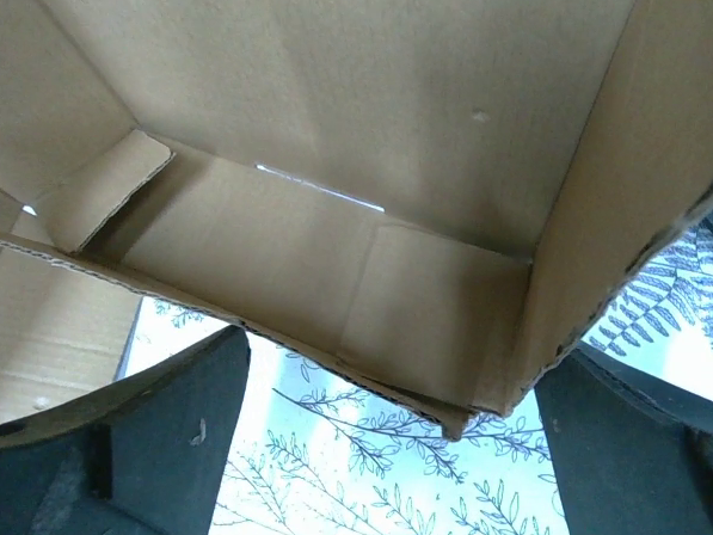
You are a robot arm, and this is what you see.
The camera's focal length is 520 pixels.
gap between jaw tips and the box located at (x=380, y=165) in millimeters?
around 60 millimetres
